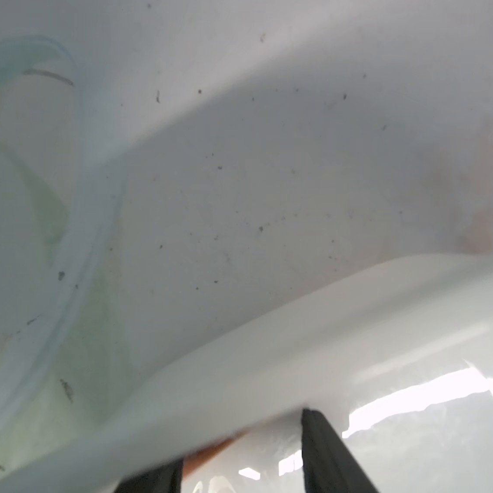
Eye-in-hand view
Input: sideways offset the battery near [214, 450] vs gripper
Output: Around 0.4 inches left.
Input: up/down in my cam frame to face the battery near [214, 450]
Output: Camera frame says down.
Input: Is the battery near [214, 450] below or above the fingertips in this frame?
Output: In the frame, the battery near [214, 450] is below the fingertips.
